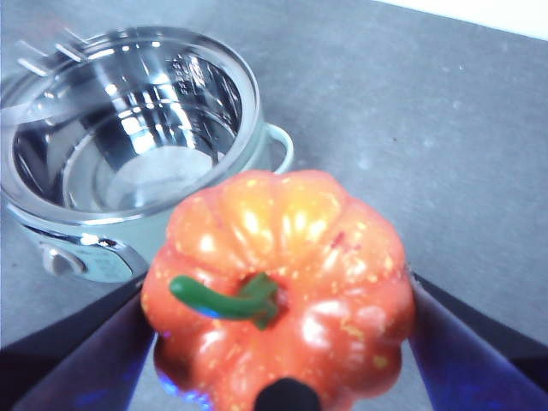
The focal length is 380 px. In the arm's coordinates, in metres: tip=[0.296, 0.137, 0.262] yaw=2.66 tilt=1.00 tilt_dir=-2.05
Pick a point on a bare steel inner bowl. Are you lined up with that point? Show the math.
Bare steel inner bowl: pixel (128, 146)
Going straight down, the gripper lands at: (280, 278)
Gap right in the image ≈ -0.179 m
Gap up in the image ≈ 0.269 m
Image right, in the arm's axes = (cos(yaw), sin(yaw)) = (cos(2.66), sin(2.66)) = (-0.886, 0.463)
Image up, in the arm's axes = (-sin(yaw), cos(yaw)) = (-0.463, -0.886)
Move = gap right × image right + gap up × image up = -0.179 × (-0.886, 0.463) + 0.269 × (-0.463, -0.886) = (0.034, -0.321) m
Target = tip + move = (0.296, 0.137) + (0.034, -0.321) = (0.330, -0.184) m
Length of the move = √(0.034² + (-0.321)²) = 0.323 m
Lined up (within 0.02 m)? 0.323 ≥ 0.02, so no
